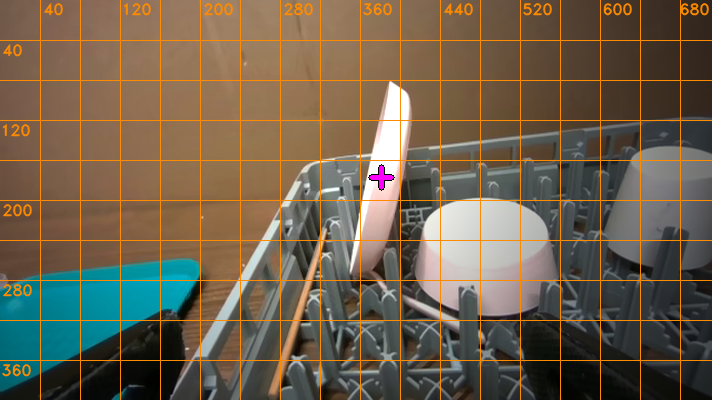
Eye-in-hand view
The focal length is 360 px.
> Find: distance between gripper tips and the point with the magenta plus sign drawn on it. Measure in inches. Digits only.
7.1
